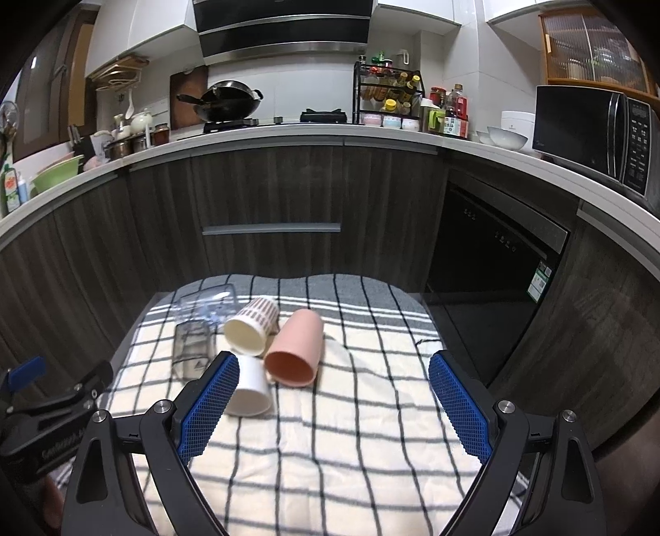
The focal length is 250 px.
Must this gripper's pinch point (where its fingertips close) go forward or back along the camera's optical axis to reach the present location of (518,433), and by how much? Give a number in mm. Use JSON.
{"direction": "back", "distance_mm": 77}

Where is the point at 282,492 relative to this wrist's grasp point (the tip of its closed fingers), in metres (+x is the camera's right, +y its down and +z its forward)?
(-0.060, 0.204, 0.086)

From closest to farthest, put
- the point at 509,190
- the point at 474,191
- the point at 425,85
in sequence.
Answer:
the point at 509,190 < the point at 474,191 < the point at 425,85

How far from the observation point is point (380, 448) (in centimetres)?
27.0

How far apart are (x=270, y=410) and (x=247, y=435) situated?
0.166ft

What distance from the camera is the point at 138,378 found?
1.046 feet

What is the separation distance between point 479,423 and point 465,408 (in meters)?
0.011

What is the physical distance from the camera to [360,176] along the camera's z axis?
894mm

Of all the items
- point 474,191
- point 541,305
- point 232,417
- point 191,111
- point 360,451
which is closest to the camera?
point 360,451

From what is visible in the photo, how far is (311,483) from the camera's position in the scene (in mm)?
230

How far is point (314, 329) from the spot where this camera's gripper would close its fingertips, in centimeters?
24.7

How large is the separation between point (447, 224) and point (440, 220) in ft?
0.229

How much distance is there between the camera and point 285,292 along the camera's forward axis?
21.18 inches

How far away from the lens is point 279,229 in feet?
3.291

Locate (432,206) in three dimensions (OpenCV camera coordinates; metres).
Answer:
(0.410, -0.321, 0.960)

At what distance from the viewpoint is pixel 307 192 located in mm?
924

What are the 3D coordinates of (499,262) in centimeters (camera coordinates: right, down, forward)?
(45.2, -6.1, 58.6)

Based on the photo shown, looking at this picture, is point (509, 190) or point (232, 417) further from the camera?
point (509, 190)

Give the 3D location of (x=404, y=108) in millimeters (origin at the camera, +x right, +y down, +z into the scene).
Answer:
(350, -876, 1008)

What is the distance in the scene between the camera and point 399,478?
9.16 inches

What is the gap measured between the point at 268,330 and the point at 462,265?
70.4cm

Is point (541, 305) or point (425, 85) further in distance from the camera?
point (425, 85)

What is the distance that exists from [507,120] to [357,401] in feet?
3.683

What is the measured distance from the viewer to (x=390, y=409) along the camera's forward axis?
318mm

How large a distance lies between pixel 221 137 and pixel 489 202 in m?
0.925

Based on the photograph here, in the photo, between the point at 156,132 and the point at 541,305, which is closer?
the point at 541,305

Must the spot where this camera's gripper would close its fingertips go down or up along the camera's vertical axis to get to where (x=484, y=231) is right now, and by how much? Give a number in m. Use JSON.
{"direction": "up", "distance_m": 0.195}
